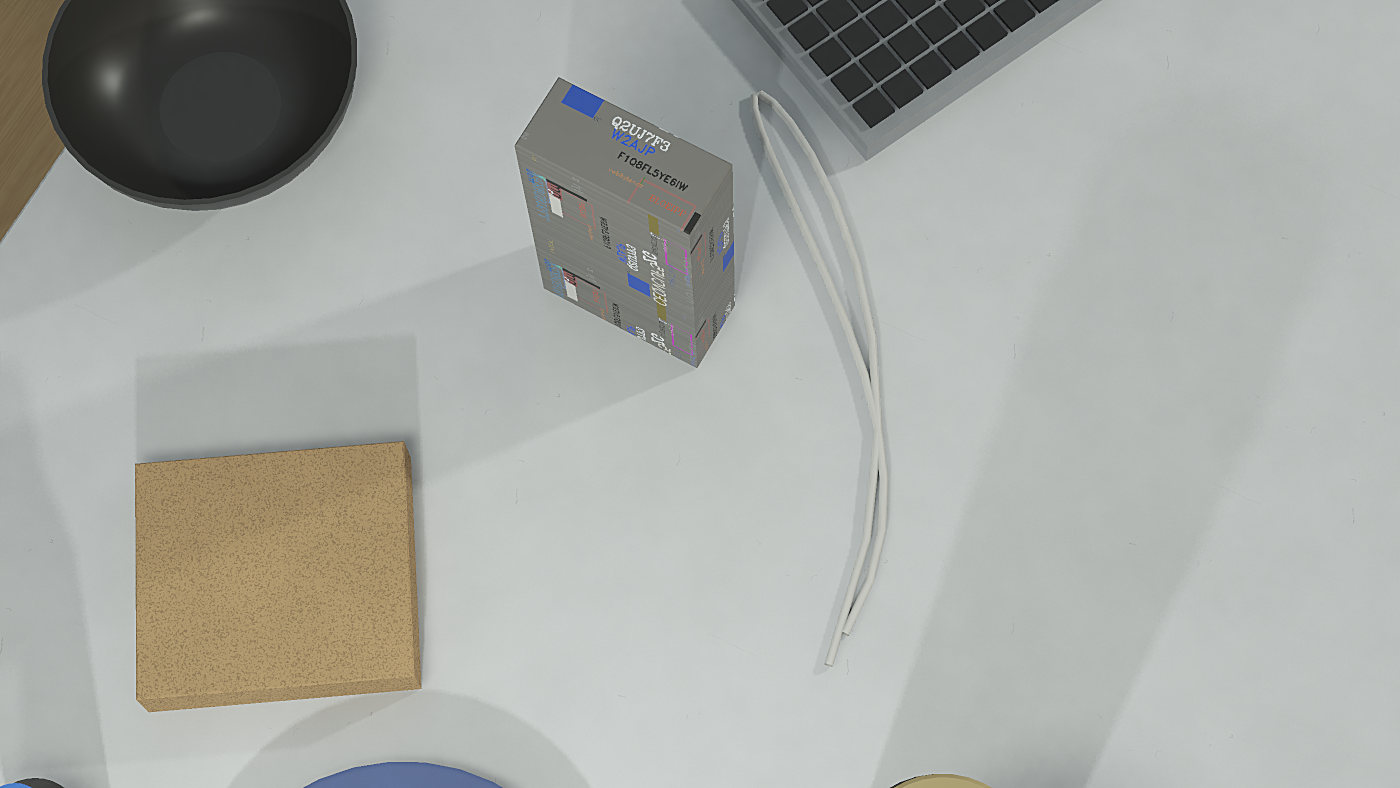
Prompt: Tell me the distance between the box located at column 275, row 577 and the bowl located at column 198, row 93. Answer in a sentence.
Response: The straight-line distance between the box located at column 275, row 577 and the bowl located at column 198, row 93 is 0.28 meters.

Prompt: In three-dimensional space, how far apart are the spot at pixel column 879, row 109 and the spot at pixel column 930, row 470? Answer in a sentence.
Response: Measured in 3D, the distance from the spot at pixel column 879, row 109 to the spot at pixel column 930, row 470 is 0.20 meters.

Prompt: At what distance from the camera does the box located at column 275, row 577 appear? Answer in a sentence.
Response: The box located at column 275, row 577 is at a depth of 1.22 meters.

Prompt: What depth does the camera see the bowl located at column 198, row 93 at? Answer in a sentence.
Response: Seen from the camera, the bowl located at column 198, row 93 lies at a depth of 1.34 meters.

